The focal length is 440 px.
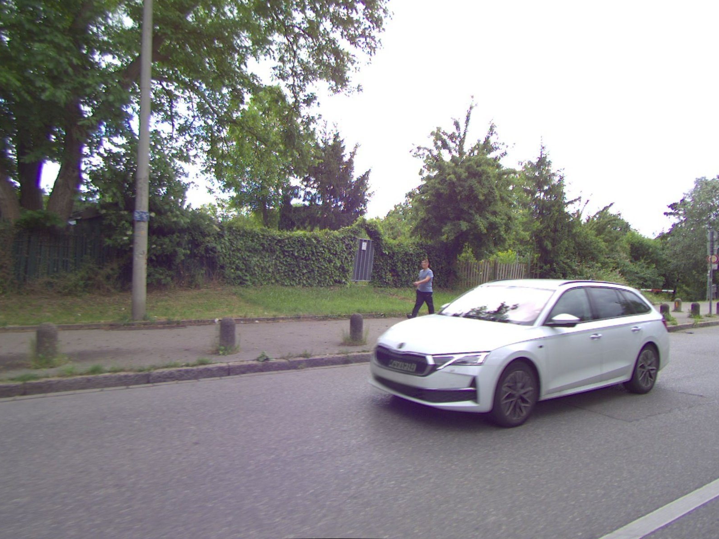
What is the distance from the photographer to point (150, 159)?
39.3ft

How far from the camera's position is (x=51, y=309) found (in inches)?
381

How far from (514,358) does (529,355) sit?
0.18 meters

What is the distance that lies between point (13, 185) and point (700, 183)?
1972 inches

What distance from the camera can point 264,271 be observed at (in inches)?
612

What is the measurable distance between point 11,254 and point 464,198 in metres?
16.9

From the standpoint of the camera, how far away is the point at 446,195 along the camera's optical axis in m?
21.2

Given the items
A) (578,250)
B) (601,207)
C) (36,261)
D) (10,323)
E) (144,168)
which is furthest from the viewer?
(601,207)

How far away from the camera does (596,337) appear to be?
213 inches

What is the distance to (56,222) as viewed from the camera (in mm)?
10354

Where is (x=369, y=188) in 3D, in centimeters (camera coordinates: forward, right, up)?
(3502, 77, 611)

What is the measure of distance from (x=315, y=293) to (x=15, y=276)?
8290 mm

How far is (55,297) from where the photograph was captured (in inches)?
414

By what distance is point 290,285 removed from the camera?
15.7 m

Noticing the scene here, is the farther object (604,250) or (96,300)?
(604,250)

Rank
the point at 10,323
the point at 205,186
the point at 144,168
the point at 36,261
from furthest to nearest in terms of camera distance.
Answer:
the point at 205,186 → the point at 36,261 → the point at 144,168 → the point at 10,323

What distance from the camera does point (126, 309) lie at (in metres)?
10.6

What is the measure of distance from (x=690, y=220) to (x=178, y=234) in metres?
48.0

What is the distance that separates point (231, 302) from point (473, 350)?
8.89 meters

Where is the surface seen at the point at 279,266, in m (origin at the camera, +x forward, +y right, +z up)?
(16.01, -2.92, 0.10)

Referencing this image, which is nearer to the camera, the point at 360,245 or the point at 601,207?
the point at 360,245

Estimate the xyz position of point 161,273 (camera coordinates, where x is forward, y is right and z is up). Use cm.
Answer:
(1226, -563, -10)

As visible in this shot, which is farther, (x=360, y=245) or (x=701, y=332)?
(x=360, y=245)
